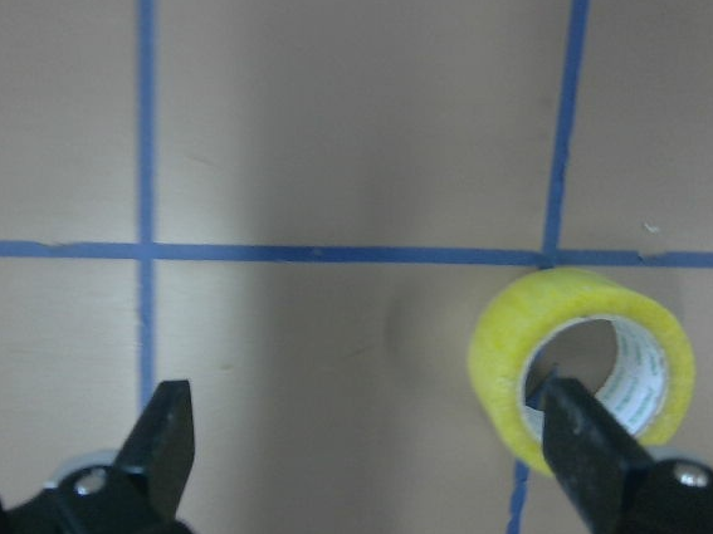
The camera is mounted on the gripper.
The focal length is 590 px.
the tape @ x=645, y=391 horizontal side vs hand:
right
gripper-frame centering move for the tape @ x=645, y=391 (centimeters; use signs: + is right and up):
(17, -7)
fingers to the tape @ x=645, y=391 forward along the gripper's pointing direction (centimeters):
17
